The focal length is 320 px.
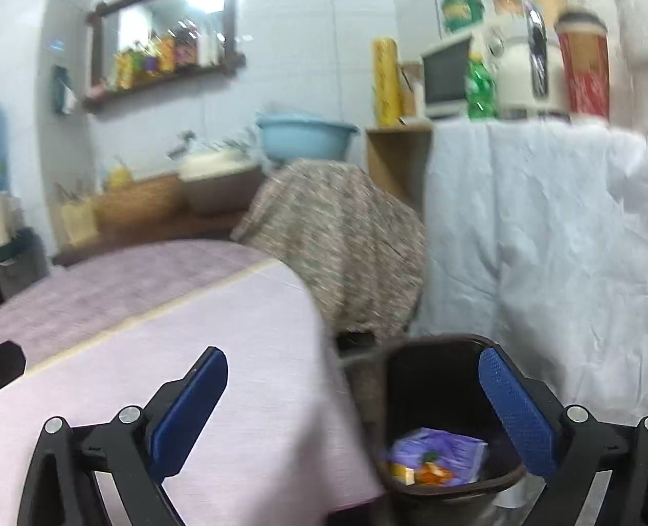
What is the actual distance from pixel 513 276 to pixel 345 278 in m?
0.592

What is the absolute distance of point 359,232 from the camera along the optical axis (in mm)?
949

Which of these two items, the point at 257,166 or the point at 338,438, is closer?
the point at 338,438

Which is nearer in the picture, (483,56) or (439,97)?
(483,56)

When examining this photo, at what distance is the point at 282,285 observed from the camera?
1.414ft

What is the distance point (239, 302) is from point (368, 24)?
1.356m

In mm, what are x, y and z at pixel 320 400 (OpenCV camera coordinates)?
(-4, 114, 244)

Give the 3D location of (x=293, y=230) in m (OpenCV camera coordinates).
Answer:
(-0.090, -0.094, 0.915)

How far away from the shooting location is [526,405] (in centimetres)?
6.9

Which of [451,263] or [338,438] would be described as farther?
[451,263]

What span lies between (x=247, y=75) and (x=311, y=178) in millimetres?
666

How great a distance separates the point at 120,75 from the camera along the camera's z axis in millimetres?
945

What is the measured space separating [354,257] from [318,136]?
392mm

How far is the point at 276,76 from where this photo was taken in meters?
1.153

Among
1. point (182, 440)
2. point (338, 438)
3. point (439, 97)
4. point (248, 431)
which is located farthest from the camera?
point (439, 97)

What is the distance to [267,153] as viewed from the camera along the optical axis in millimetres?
997

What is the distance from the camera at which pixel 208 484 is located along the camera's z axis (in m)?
0.164

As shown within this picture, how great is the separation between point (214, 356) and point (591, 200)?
0.433 metres

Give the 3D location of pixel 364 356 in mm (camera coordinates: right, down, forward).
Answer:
(154, 368, 1193)

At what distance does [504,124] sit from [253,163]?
26.82 inches

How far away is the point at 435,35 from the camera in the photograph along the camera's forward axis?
0.865m

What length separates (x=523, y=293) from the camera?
40.3 centimetres

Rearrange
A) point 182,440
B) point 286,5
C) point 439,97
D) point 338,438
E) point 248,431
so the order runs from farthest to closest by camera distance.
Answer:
1. point 286,5
2. point 439,97
3. point 338,438
4. point 248,431
5. point 182,440
